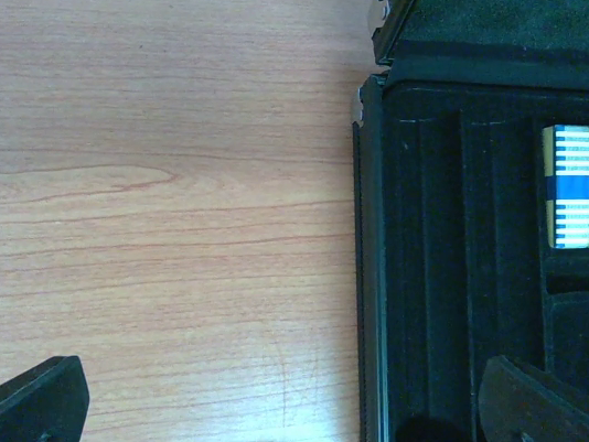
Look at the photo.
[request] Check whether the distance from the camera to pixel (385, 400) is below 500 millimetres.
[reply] Yep
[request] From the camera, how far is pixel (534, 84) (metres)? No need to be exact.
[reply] 0.22
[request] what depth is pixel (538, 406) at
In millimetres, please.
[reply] 75
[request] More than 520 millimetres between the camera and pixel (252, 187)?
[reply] Nope
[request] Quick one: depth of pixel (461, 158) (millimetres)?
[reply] 232
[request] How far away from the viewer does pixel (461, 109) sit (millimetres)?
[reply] 230
